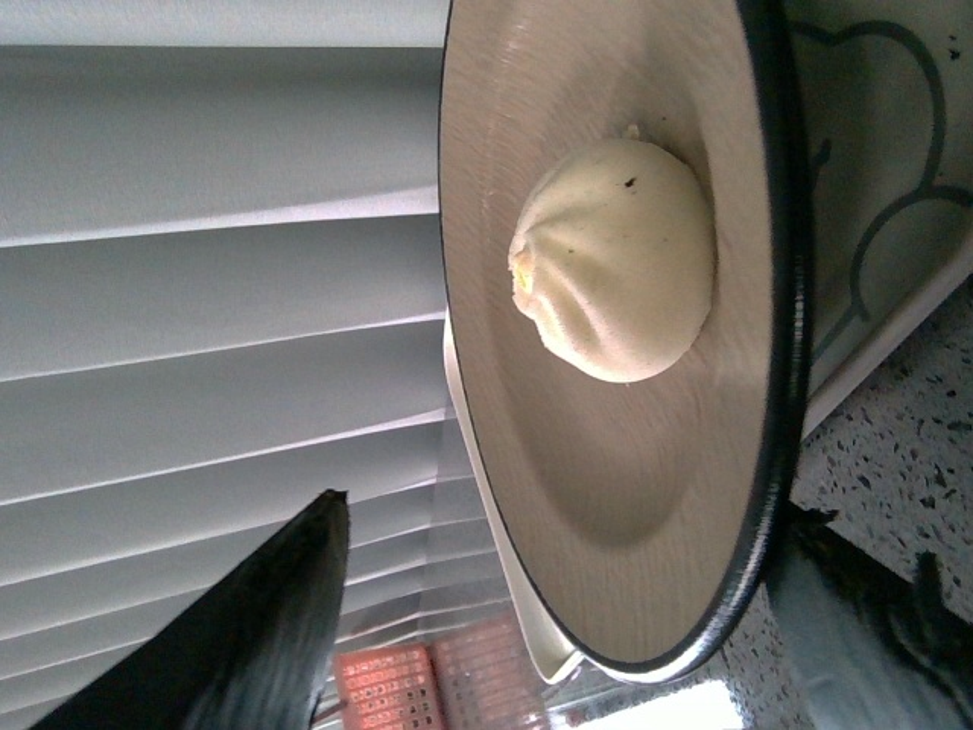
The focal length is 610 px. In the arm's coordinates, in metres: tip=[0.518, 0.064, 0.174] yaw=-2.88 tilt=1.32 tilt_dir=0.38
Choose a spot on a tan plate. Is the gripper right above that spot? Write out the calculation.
Tan plate: at (640, 493)
Going straight down, the gripper lands at: (923, 433)
Offset right in the picture ≈ -0.039 m
Offset up in the picture ≈ -0.050 m
Picture right, in the arm's axes = (cos(yaw), sin(yaw)) = (cos(-2.88), sin(-2.88)) = (-0.966, -0.259)
Picture up, in the arm's axes = (-sin(yaw), cos(yaw)) = (0.259, -0.966)
Move = offset right * picture right + offset up * picture up = -0.039 * (-0.966, -0.259) + (-0.050) * (0.259, -0.966) = (0.025, 0.058) m
New position = tip + move = (0.518, 0.064) + (0.025, 0.058) = (0.543, 0.122) m
Distance to move = sqrt(0.025^2 + 0.058^2) = 0.063 m
Lined up (within 0.02 m)? 0.063 >= 0.02, so no
